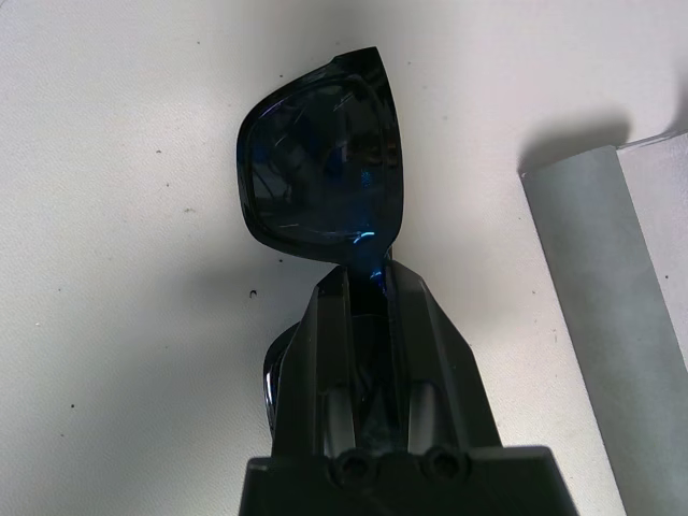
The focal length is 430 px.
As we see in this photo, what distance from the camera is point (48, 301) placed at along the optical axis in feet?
0.442

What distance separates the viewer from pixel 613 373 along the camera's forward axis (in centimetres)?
15.8

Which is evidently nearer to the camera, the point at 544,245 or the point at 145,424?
the point at 145,424

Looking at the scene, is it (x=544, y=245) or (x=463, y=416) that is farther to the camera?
(x=544, y=245)

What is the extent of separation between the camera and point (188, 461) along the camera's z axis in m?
0.139

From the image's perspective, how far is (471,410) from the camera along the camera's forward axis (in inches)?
3.16

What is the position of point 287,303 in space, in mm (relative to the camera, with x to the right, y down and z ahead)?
(-18, 16, 150)

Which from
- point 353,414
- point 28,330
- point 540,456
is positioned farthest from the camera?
point 28,330

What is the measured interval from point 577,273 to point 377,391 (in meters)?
0.098

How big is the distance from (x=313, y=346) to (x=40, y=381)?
9.7 centimetres

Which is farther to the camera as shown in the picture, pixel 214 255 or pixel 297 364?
pixel 214 255

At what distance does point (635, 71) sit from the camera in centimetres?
18.4

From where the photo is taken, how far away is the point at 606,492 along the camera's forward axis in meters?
0.167

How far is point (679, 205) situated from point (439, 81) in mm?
120

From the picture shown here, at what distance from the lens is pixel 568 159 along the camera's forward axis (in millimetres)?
161

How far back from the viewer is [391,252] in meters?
0.155

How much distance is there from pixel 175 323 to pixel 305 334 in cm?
6.2

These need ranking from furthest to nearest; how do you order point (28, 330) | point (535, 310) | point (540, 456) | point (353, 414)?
point (535, 310), point (28, 330), point (353, 414), point (540, 456)

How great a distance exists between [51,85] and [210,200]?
0.064 m

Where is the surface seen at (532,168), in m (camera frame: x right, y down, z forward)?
(0.079, -0.036, 0.171)

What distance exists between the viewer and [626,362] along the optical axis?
154mm

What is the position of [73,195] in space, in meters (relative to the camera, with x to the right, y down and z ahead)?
(-0.087, -0.021, 0.139)

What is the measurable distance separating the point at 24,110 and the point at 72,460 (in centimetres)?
11.4
